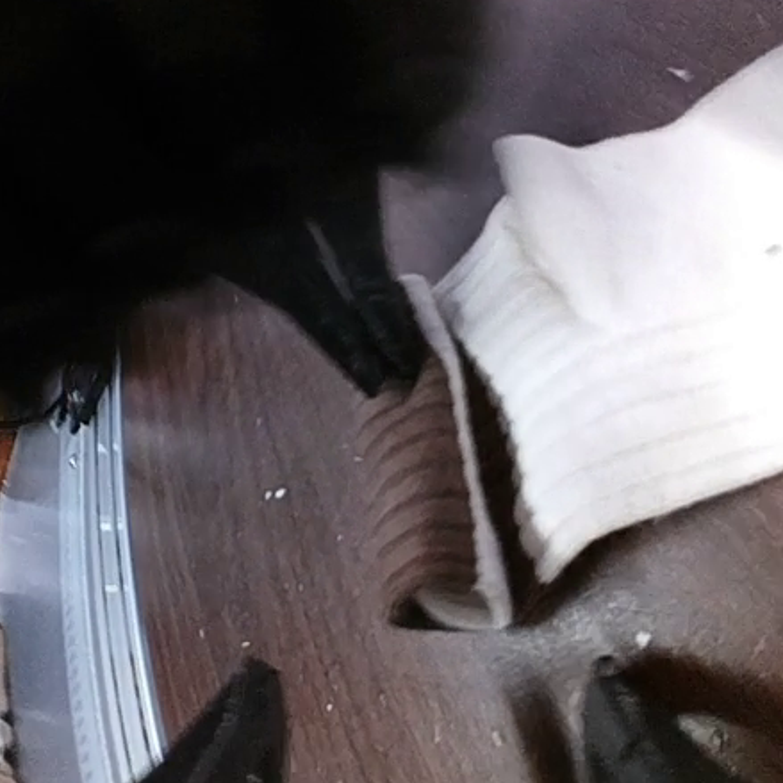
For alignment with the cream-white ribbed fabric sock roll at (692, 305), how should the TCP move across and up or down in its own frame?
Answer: Move the gripper 45 mm to the right and 58 mm up.
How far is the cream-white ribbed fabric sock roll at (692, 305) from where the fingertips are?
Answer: 80 mm away.
